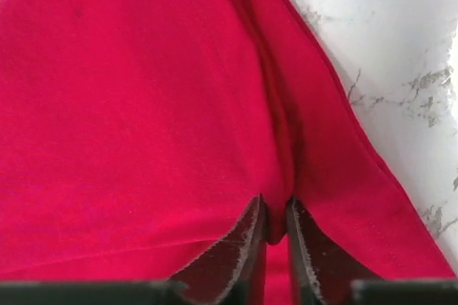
the red cloth at pixel (143,86) sideways correction ... left: 5 cm
forward distance from fingertips along the gripper's axis to the red cloth at pixel (143,86) ... 4 cm
